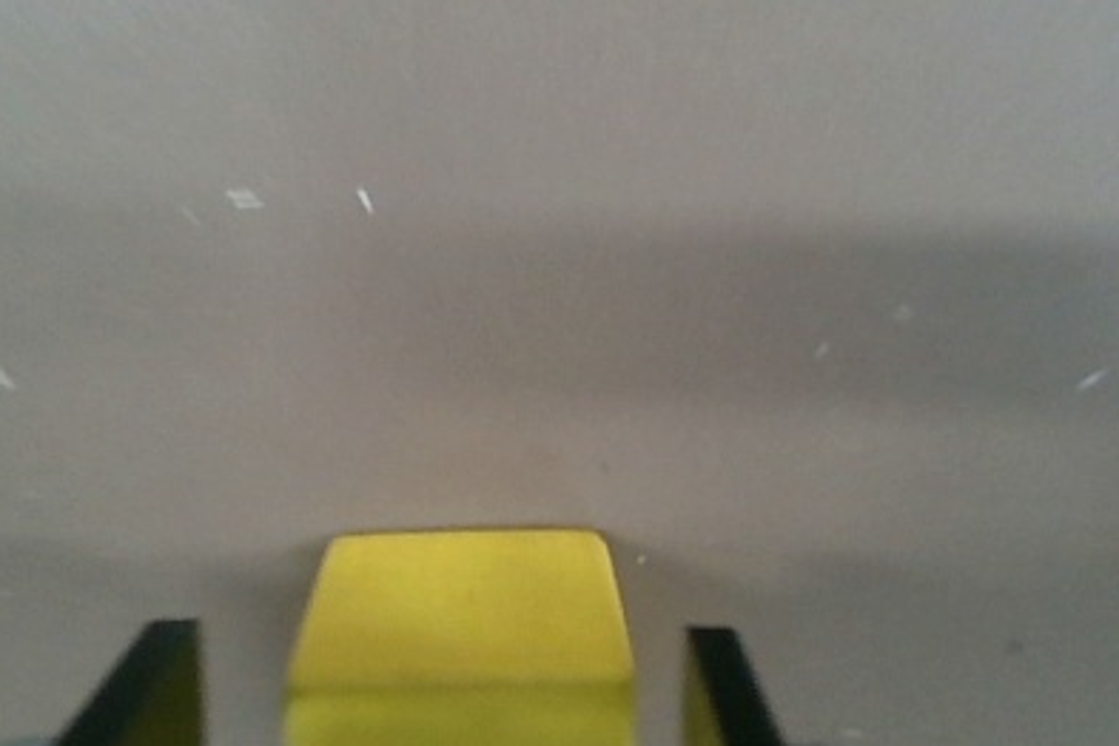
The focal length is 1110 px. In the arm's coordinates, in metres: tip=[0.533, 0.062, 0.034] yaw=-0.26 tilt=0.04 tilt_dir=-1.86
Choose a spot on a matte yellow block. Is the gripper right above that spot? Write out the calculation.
Matte yellow block: at (462, 684)
Where the gripper would land: (450, 675)
Error right in the picture ≈ 0.003 m
Error up in the picture ≈ 0.006 m
Picture right, in the arm's axes = (cos(yaw), sin(yaw)) = (cos(-0.26), sin(-0.26)) = (0.966, -0.257)
Picture up, in the arm's axes = (-sin(yaw), cos(yaw)) = (0.257, 0.966)
Move = error right · picture right + error up · picture up = 0.003 · (0.966, -0.257) + 0.006 · (0.257, 0.966) = (0.004, 0.005) m
Goal = tip + move = (0.533, 0.062) + (0.004, 0.005) = (0.537, 0.067) m
Length of the move = √(0.004² + 0.005²) = 0.006 m
Lined up (within 0.02 m)? 0.006 < 0.02, so yes
